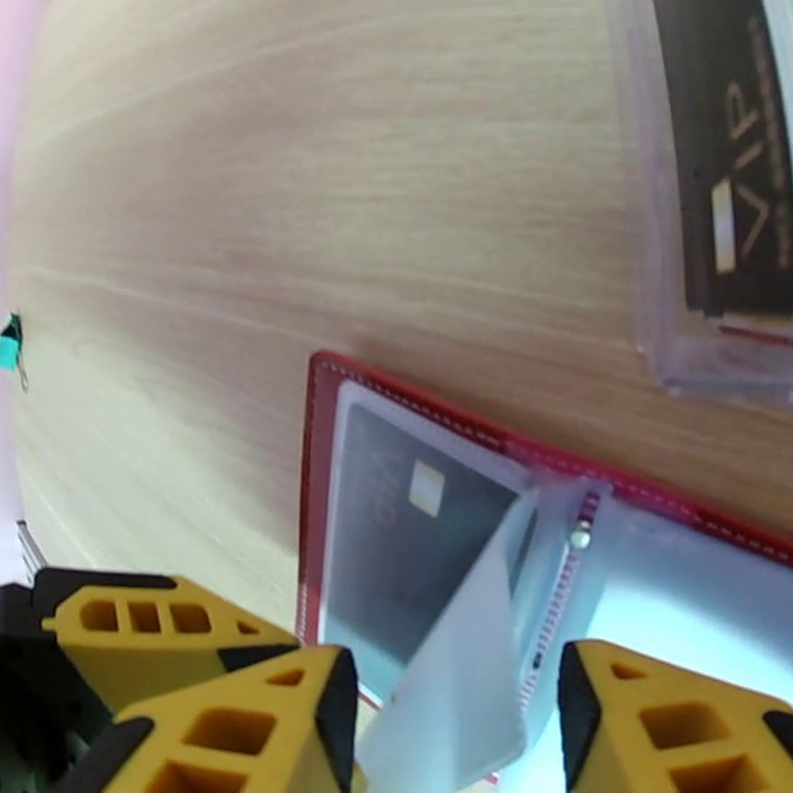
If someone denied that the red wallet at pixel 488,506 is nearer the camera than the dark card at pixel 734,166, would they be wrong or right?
right
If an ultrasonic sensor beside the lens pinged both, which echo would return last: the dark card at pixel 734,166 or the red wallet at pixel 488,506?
the red wallet
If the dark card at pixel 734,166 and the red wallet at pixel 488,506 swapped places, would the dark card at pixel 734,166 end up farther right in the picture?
no
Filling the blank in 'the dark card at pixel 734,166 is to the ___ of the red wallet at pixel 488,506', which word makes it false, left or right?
left
